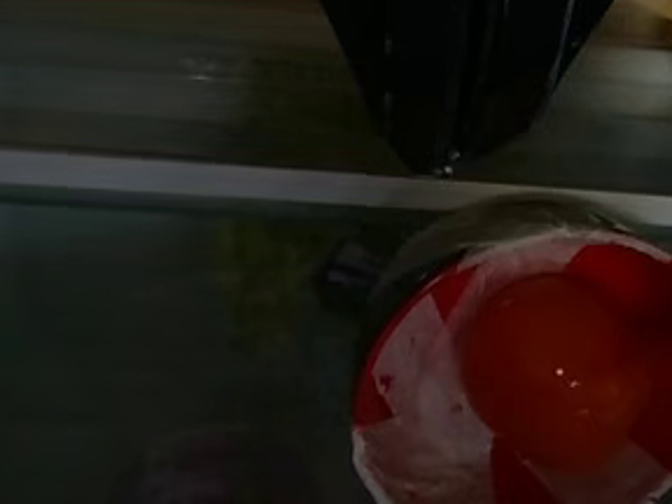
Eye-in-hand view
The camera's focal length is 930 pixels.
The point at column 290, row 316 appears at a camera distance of 363 millimetres.
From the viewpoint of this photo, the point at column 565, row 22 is 77 millimetres away.
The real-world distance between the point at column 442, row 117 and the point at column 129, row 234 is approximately 277 millimetres.
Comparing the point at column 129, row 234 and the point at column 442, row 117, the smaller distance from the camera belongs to the point at column 442, row 117.
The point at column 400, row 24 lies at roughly 75 millimetres from the camera.
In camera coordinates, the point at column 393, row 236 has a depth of 352 millimetres.
